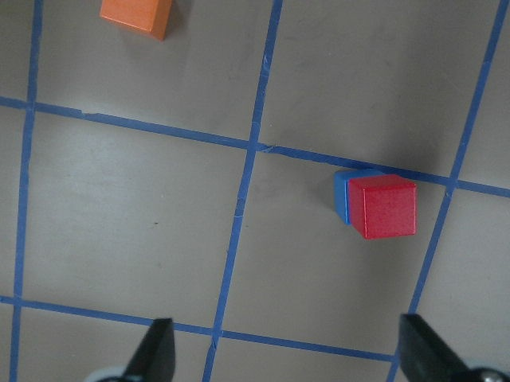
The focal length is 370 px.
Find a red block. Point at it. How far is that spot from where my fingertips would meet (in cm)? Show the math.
Where the fingertips would meet: pixel (283, 324), depth ≈ 16.0 cm
Red block: pixel (383, 199), depth ≈ 33.8 cm
Ahead = object depth − fingertip depth = 33.8 − 16.0 = 17.8 cm
Right of the fingertips ≈ 10.4 cm
Down from the fingertips ≈ -5.0 cm
Distance = √(ahead² + right² + down²) = √(17.8² + 10.4² + (-5.0)²) = 21.2 cm
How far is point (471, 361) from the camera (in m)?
0.488
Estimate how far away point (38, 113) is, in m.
0.406
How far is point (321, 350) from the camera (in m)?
0.478
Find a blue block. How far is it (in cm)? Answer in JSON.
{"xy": [343, 177], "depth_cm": 40.2}
